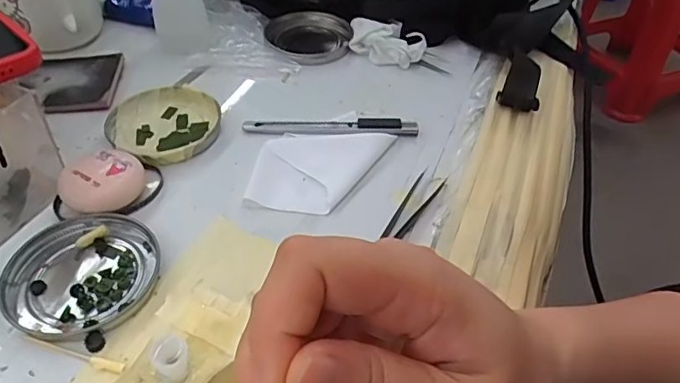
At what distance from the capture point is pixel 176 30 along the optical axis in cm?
44.8

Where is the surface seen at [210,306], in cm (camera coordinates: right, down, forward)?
(-5.9, 5.2, 23.7)

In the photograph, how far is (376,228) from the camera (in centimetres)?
32.3

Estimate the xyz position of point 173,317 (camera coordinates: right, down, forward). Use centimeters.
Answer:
(-7.6, 5.7, 23.6)

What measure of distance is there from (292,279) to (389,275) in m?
0.028

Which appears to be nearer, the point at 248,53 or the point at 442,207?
the point at 442,207

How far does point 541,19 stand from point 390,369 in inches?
16.18

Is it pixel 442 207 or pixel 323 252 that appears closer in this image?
pixel 323 252

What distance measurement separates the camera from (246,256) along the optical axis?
0.298 metres

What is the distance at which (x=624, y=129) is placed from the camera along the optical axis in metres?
1.718

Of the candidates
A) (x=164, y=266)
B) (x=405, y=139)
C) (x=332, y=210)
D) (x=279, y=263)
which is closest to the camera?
(x=279, y=263)

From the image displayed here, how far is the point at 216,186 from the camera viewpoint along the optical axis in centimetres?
34.1

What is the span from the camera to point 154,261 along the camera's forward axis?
29.5cm

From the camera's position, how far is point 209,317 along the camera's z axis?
234 mm

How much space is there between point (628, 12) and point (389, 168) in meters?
1.946

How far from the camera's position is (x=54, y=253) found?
29.5cm

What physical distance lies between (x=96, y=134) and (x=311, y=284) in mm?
293

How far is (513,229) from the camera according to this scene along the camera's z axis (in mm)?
314

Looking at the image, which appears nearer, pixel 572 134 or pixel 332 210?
pixel 332 210

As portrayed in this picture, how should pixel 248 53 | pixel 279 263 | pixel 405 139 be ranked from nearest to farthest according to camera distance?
1. pixel 279 263
2. pixel 405 139
3. pixel 248 53

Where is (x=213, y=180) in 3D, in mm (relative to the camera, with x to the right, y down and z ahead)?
(-84, -8, 346)

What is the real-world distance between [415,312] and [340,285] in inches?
1.02

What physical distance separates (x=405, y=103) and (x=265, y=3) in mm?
187
